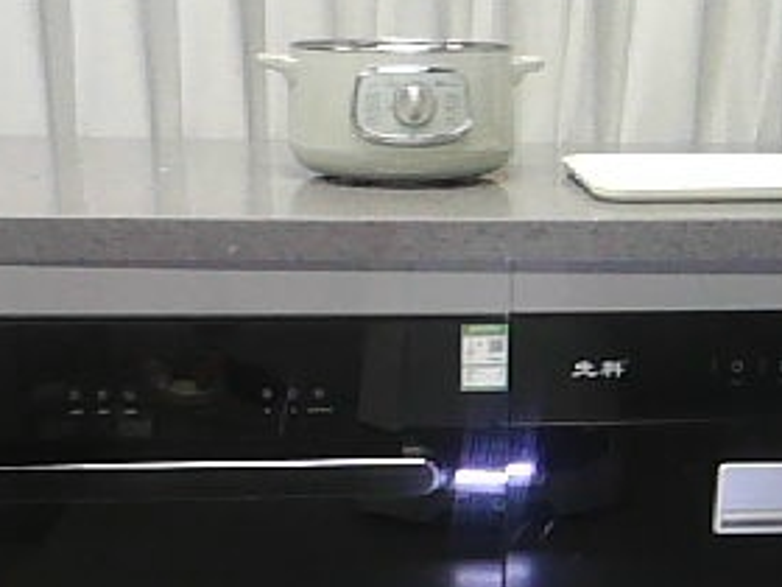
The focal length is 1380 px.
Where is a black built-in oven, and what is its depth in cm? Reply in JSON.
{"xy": [735, 549], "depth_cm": 139.1}
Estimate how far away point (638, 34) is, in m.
1.81
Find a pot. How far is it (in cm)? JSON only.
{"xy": [386, 113], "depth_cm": 136.1}
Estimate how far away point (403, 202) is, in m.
1.32
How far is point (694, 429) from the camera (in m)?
1.34
